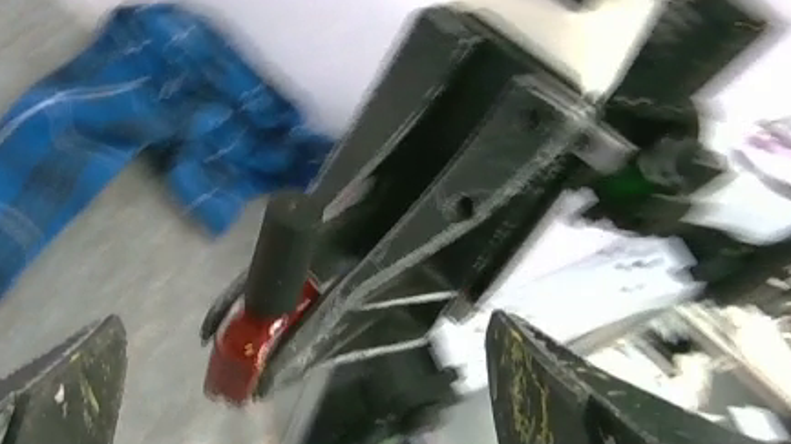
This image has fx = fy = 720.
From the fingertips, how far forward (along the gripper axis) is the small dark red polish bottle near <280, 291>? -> Roughly 3.1 cm.
